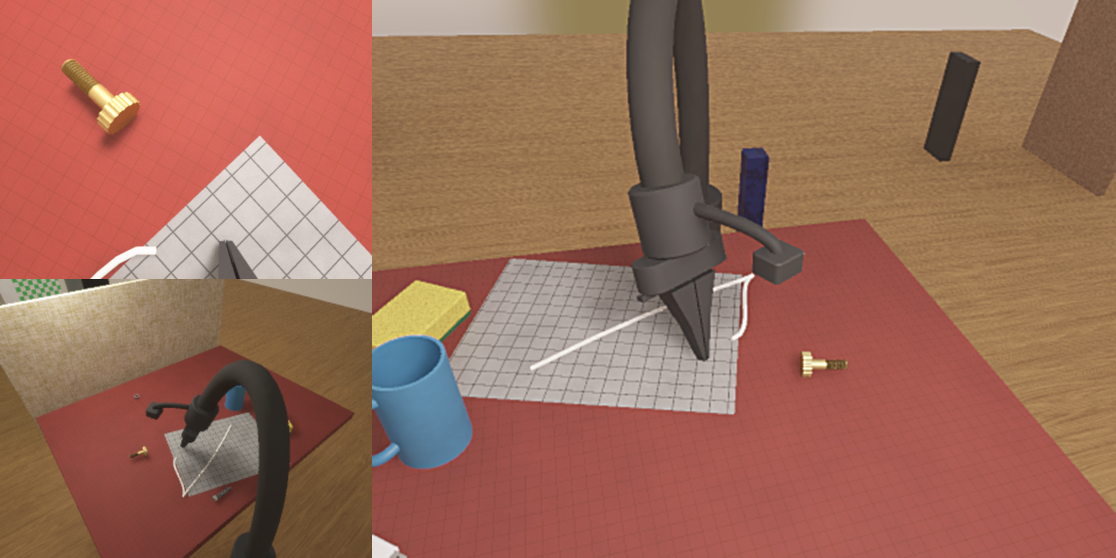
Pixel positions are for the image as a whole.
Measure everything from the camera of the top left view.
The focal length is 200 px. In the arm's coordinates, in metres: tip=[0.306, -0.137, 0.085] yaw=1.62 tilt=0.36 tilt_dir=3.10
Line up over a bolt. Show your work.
Bolt: at (114, 109)
Going straight down, the gripper lands at: (224, 245)
Offset right in the image ≈ -0.069 m
Offset up in the image ≈ 0.092 m
Image right, in the arm's axes = (cos(yaw), sin(yaw)) = (cos(1.62), sin(1.62)) = (-0.049, 0.999)
Image up, in the arm's axes = (-sin(yaw), cos(yaw)) = (-0.999, -0.049)
Move = offset right · image right + offset up · image up = -0.069 · (-0.049, 0.999) + 0.092 · (-0.999, -0.049) = (-0.089, -0.073) m
Goal = tip + move = (0.306, -0.137) + (-0.089, -0.073) = (0.217, -0.210) m
Distance to move = √((-0.089)² + (-0.073)²) = 0.115 m
Lined up before moving (within 0.02 m)? 0.115 ≥ 0.02, so no
